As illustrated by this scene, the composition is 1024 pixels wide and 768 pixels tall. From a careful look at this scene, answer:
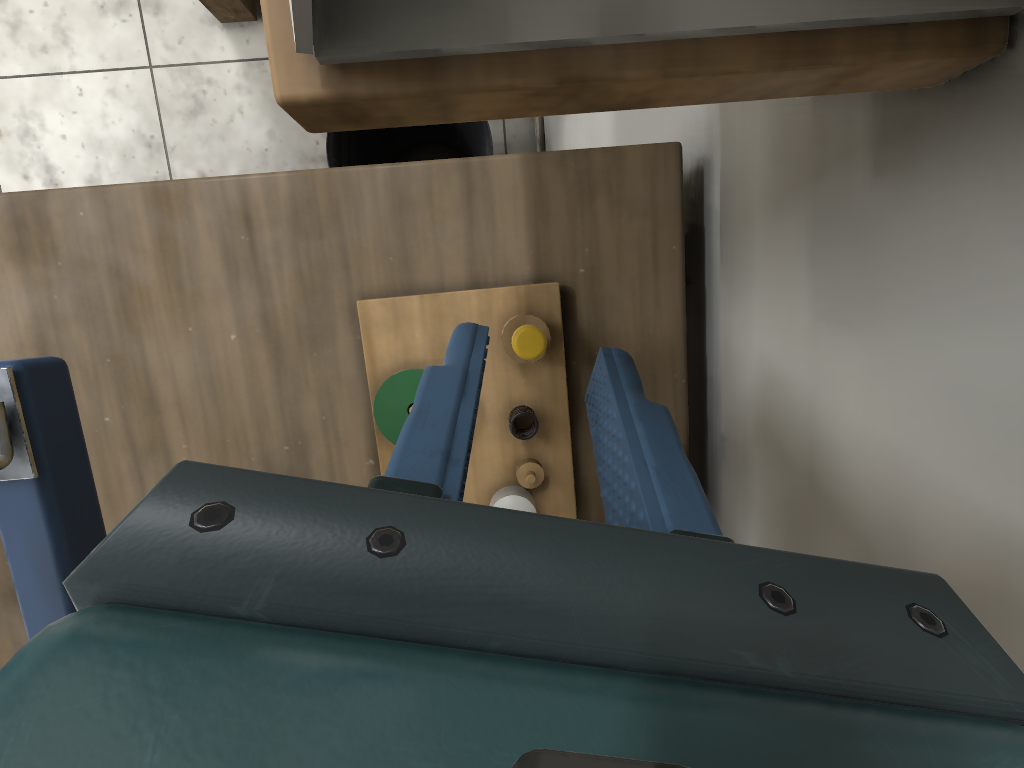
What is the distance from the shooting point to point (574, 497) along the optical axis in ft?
0.825

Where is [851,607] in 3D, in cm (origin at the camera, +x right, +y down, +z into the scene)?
(4.4, 2.9, 6.2)

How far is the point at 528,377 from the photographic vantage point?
0.241m

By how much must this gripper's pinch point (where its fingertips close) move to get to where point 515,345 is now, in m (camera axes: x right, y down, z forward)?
(-0.007, -0.009, 0.037)

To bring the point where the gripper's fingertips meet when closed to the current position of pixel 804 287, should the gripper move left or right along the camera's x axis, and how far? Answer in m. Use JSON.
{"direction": "right", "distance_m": 0.099}

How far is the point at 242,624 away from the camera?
4.8cm

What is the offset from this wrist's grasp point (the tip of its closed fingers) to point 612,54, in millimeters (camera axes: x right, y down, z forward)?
(12, -61, -55)

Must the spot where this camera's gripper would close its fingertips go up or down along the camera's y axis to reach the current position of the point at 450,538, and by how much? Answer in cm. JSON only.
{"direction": "down", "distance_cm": 2.6}

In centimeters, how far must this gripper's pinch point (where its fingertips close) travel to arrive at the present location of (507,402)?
9.2

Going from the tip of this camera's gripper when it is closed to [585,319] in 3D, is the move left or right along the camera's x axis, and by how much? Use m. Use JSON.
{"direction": "right", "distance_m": 0.029}

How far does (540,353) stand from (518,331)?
0.041 ft

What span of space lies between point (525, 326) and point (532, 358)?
1.3cm

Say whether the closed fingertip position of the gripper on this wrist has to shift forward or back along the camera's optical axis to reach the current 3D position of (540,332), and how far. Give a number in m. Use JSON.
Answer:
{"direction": "forward", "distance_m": 0.036}

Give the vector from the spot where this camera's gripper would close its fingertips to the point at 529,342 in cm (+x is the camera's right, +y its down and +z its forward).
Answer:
(-0.2, -1.0, 3.7)

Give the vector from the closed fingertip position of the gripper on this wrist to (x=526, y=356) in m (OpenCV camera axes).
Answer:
(-0.003, -0.004, 0.037)

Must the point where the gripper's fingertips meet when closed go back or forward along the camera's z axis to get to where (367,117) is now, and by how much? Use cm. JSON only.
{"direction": "back", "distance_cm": 4.6}

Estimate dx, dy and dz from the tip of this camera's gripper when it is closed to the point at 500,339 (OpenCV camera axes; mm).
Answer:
(-14, -15, 85)

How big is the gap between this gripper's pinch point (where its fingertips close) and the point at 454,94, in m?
0.078

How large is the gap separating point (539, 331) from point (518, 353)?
1.2 cm

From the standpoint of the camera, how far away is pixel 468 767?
0.040 m
